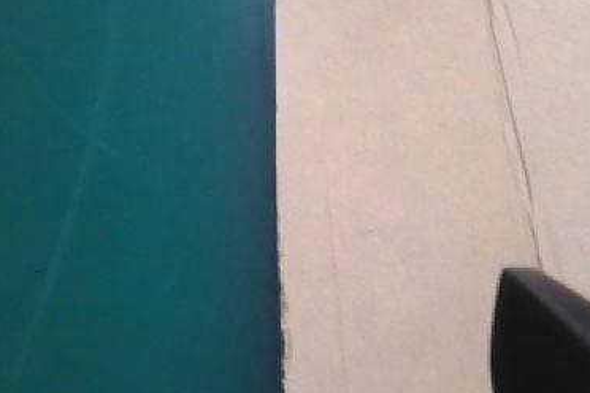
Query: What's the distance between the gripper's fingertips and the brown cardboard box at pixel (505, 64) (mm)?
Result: Approximately 264 mm.
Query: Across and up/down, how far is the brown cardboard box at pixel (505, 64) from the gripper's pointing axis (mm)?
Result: Right: 126 mm, then down: 23 mm.
